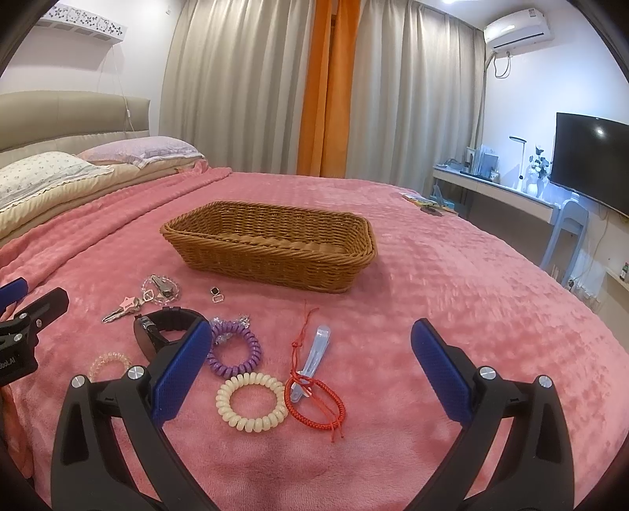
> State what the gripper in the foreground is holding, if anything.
Nothing, its jaws are empty.
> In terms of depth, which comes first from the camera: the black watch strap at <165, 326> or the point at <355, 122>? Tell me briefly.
Going with the black watch strap at <165, 326>.
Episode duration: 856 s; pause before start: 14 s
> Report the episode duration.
856 s
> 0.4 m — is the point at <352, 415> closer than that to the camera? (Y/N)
Y
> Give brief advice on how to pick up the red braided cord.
Pinch it gently and avoid snagging the loops.
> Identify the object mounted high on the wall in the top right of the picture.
It is a white air conditioner.
